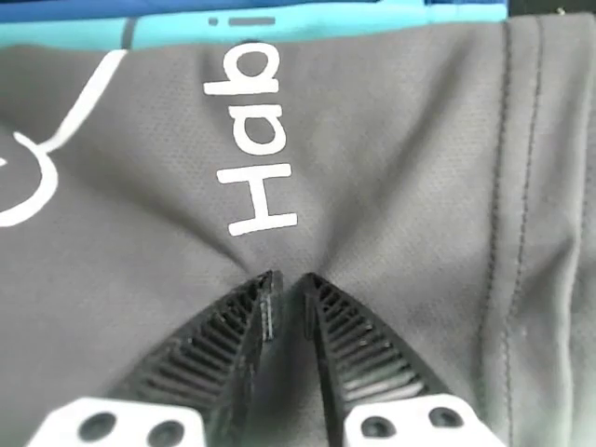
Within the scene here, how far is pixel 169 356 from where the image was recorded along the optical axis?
0.098 m

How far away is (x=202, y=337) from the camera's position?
0.105m

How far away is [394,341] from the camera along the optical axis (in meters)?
0.103

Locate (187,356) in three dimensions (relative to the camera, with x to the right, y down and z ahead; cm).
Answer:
(-2.5, 3.2, 9.9)

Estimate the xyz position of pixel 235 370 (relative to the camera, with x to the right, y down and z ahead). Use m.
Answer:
(-0.013, 0.035, 0.097)

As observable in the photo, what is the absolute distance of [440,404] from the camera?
8.3 cm

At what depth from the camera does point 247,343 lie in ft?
0.359

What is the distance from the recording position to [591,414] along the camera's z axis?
144 millimetres

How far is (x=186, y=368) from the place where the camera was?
9.6 centimetres

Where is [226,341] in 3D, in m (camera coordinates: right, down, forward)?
(-0.016, 0.030, 0.104)

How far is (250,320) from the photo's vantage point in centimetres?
11.3

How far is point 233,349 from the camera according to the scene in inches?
4.04
